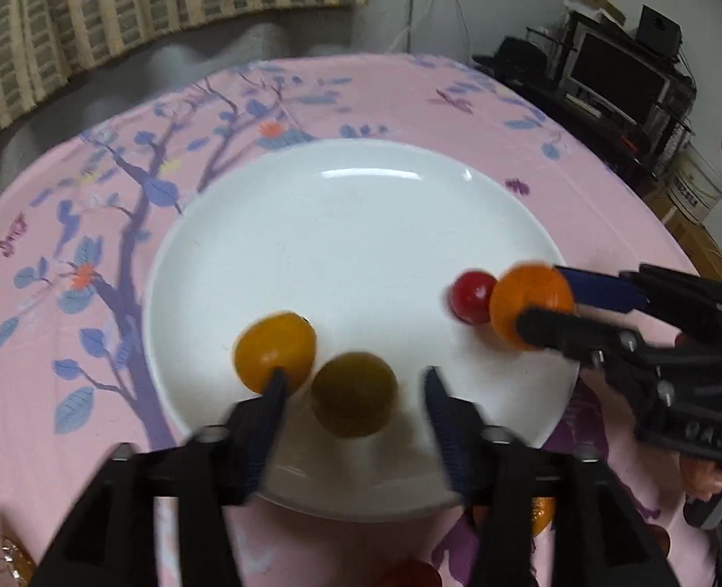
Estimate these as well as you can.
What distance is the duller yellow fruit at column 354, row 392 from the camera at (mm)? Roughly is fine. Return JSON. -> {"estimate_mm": 125}
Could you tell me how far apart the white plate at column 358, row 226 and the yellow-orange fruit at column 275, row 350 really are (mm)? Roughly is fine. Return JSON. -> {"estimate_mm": 118}
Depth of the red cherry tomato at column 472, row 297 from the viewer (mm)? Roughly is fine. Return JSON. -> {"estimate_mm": 163}
